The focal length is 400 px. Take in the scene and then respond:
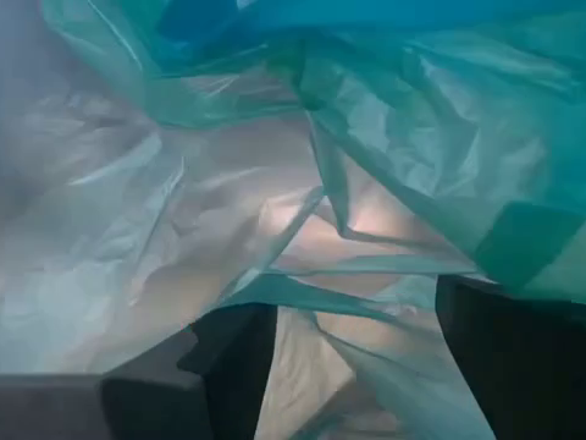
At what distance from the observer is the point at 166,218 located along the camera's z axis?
0.433 feet

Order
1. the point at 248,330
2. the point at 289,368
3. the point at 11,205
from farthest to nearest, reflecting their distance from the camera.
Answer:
1. the point at 11,205
2. the point at 289,368
3. the point at 248,330

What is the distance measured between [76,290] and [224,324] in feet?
0.274

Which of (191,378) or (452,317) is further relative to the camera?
(452,317)

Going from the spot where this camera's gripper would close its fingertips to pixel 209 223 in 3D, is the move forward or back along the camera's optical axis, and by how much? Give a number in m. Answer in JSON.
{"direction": "forward", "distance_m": 0.022}

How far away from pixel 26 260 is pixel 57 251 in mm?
12

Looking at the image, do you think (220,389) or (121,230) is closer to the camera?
(220,389)

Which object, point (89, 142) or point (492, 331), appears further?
point (89, 142)

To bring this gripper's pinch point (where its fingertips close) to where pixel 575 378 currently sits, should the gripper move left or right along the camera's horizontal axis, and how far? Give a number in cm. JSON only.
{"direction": "right", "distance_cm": 2.4}

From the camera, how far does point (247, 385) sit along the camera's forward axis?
3.23 inches

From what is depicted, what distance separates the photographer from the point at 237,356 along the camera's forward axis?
76mm

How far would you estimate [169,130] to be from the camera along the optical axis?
134mm

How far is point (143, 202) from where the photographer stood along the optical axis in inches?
5.28

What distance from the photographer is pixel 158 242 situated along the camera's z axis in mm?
132

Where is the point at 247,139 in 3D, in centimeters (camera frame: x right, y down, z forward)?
(-1.5, -2.6, 12.9)

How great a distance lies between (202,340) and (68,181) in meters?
0.098

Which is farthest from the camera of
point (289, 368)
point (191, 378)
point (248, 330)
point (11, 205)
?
point (11, 205)

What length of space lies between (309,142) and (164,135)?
0.049m

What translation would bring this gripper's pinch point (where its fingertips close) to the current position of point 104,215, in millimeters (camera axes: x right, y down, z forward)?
(-81, -20, 28)

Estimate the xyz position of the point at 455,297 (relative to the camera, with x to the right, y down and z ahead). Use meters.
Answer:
(0.038, 0.018, 0.089)

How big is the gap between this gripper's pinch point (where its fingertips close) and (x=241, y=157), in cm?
5.6

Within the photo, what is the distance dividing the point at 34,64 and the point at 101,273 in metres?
0.076

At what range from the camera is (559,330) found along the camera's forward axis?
0.199ft

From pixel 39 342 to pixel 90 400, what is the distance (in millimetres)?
117

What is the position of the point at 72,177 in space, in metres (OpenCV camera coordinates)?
(-0.076, -0.014, 0.141)

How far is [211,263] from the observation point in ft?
0.425

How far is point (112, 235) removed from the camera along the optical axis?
136 millimetres
